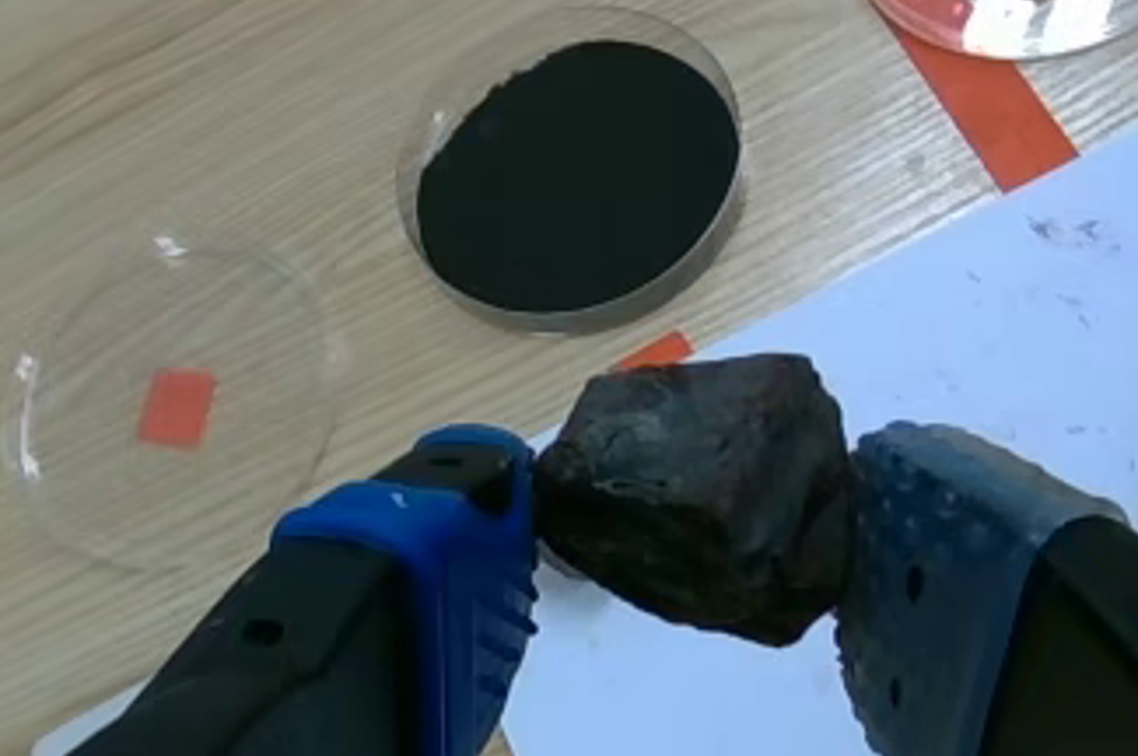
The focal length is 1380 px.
Determine whether the dark lumpy mineral chunk is narrower than 8 centimeters. Answer: Yes
Where along the depth axis is the dark lumpy mineral chunk, counting from the camera? Answer: 13.4 centimeters
